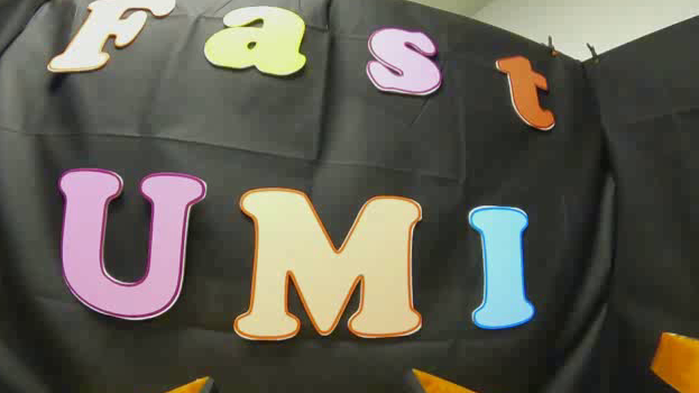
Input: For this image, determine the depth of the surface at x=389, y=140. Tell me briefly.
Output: 28.7 in, roughly.
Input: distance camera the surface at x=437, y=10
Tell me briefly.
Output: About 37.1 in.
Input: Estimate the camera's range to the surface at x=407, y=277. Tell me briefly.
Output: Depth: 24.7 in.
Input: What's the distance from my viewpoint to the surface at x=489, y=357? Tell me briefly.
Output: About 23.6 in.
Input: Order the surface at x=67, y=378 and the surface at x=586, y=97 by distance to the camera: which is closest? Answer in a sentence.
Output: The surface at x=67, y=378 is closer.
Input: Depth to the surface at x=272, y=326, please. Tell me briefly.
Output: Roughly 21.8 in.
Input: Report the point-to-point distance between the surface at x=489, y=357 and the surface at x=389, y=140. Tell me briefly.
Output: 21.0 in or so.
